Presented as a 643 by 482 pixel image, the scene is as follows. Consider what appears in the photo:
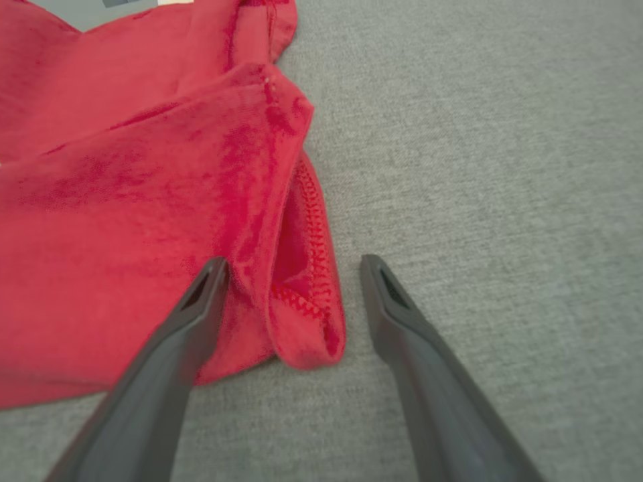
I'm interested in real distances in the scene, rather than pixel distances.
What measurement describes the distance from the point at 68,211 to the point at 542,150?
167mm

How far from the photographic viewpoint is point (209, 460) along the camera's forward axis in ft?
0.258

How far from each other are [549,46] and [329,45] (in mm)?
104

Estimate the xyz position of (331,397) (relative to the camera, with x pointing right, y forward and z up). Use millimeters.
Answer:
(2, 86, -40)

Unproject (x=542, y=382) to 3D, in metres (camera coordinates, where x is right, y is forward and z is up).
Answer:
(0.055, 0.089, -0.036)

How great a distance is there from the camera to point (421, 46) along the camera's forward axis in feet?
0.549

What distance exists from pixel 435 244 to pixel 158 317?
87 millimetres

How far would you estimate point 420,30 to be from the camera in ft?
0.577

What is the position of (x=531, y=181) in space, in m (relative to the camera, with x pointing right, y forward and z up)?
(0.071, 0.120, 0.020)

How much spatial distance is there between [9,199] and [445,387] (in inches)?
5.53

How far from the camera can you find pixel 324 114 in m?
0.140

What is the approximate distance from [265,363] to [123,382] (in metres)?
0.039

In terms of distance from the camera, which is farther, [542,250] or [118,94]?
[118,94]

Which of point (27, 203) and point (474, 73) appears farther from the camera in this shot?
point (474, 73)

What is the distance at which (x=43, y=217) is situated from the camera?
100 millimetres

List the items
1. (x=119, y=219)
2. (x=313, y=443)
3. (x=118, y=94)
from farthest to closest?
1. (x=118, y=94)
2. (x=119, y=219)
3. (x=313, y=443)

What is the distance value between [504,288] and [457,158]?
5.0 cm

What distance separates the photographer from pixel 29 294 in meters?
0.091

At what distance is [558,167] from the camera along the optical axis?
0.406ft

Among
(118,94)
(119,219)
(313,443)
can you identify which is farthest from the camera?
(118,94)

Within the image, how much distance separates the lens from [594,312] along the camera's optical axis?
0.320 ft

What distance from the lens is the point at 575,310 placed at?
0.321 feet
